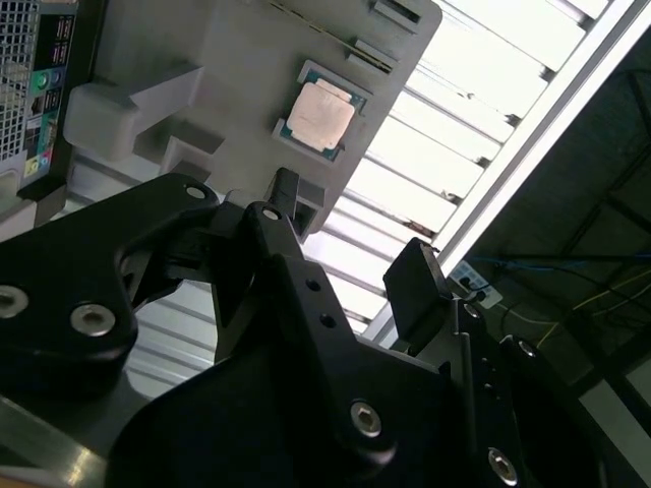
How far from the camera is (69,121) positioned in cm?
18.8

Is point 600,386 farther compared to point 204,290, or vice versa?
point 600,386

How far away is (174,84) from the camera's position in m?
0.260

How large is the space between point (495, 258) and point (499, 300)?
0.185m

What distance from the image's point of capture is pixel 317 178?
34.6cm

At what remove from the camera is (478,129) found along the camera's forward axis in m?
0.331

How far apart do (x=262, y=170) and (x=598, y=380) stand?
1782 millimetres

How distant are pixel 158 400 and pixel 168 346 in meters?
0.434

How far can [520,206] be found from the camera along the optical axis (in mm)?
1248

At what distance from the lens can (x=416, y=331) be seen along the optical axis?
0.127 m

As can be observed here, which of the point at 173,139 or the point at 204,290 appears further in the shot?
the point at 204,290

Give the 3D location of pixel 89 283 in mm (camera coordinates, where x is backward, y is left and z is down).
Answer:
(-66, 39, 7)

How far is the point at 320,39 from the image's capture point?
0.293m

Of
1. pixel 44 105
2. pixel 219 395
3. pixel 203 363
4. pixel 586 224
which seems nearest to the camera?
pixel 219 395

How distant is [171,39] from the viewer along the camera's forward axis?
0.967 feet

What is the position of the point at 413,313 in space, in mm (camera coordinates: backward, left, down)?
(-130, -29, 23)

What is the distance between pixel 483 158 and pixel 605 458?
0.294 meters

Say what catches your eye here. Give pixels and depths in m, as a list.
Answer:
- cpu (322,115): 0.306 m
